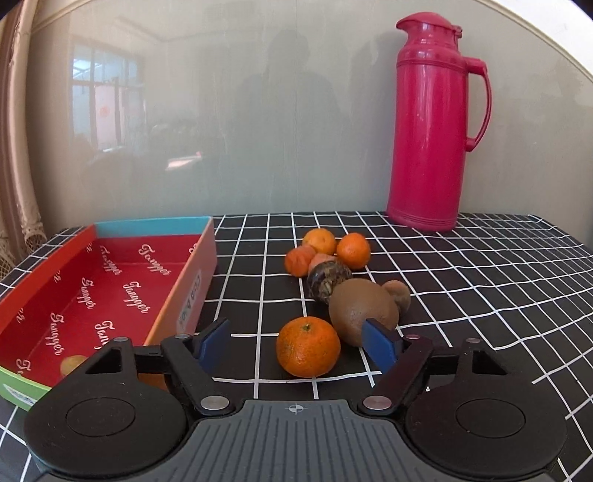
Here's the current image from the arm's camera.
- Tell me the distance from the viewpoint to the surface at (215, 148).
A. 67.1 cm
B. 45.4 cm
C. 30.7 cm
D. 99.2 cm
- B
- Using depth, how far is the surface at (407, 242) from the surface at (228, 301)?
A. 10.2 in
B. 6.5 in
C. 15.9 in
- A
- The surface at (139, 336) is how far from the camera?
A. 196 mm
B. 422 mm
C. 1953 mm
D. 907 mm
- A
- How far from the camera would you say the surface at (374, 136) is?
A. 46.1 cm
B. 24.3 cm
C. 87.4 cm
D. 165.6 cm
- A
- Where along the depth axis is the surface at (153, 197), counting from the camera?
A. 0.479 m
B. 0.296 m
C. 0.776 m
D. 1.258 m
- A
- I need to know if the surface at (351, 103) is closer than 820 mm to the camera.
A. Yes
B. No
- A
